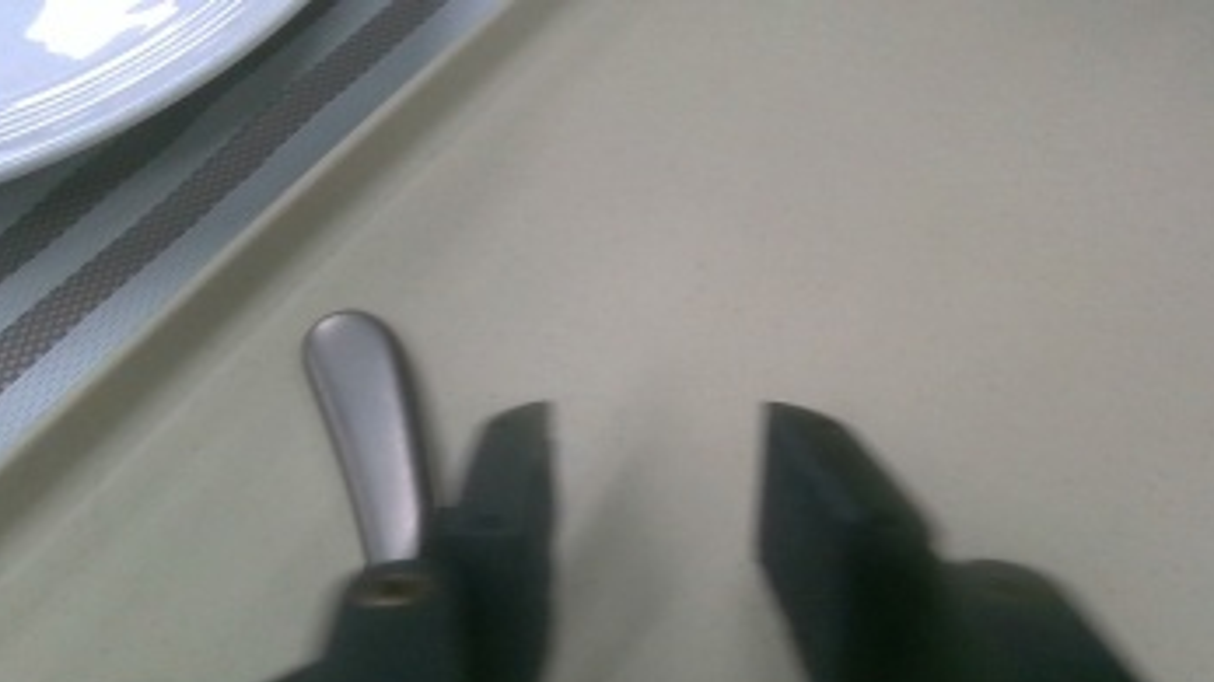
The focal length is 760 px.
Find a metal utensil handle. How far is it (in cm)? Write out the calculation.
Location: (365, 421)
Edge pixels: (334, 448), (417, 421)
Size in pixels = √((417 − 334)² + (448 − 421)²) = 87 px
Actual size ≈ 1.6 cm
Depth = focal length × actual size ÷ size in pixels = 760 × 1.6 ÷ 87 = 14.0 cm
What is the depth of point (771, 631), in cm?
12.8
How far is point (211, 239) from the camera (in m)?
0.16
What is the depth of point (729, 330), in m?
0.15
